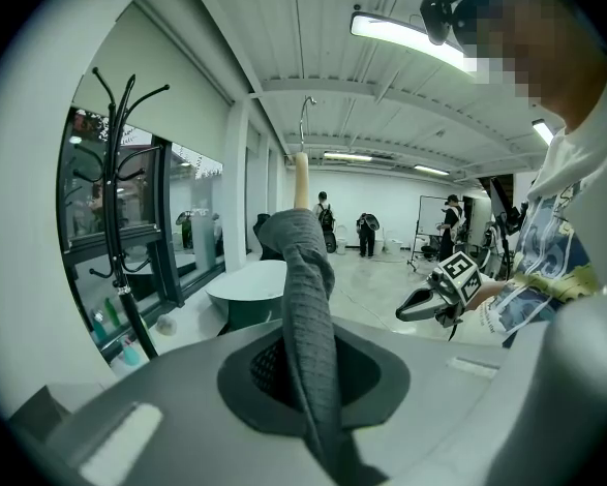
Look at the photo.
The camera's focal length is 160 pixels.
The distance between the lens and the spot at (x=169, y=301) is 1.07 m.
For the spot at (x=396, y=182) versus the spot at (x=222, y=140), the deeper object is the spot at (x=396, y=182).
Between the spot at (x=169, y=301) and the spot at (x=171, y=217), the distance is 0.72 m.
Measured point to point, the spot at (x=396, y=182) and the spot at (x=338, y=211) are 2.12 m apart.
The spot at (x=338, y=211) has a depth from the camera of 4.58 m.
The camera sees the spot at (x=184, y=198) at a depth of 1.19 m.
